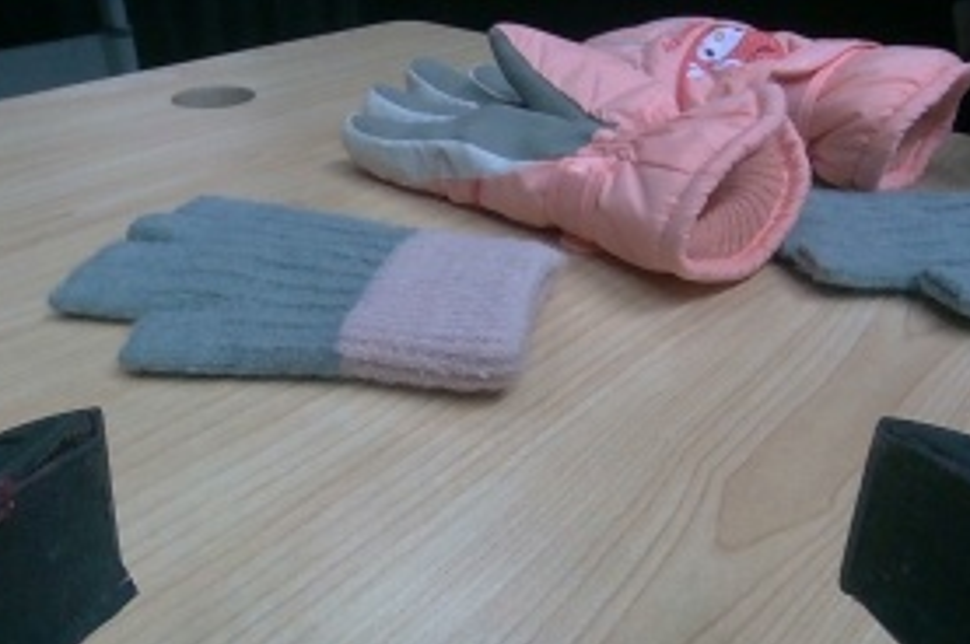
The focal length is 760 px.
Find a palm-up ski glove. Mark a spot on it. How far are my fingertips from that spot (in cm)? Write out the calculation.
Where the fingertips would meet: pixel (474, 467), depth: about 11.4 cm
Palm-up ski glove: pixel (670, 183), depth: about 24.4 cm
Ahead = object depth - fingertip depth = 24.4 - 11.4 = 13.0 cm
Right of the fingertips: about 7.4 cm
Down from the fingertips: about -8.3 cm
Total distance = sqrt(ahead^2 + right^2 + down^2) = sqrt(13.0^2 + 7.4^2 + (-8.3)^2) = 17.1 cm
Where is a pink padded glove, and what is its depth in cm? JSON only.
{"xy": [877, 92], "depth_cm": 30.6}
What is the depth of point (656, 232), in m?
0.246
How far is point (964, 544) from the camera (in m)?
0.074
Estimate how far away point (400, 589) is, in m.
0.162
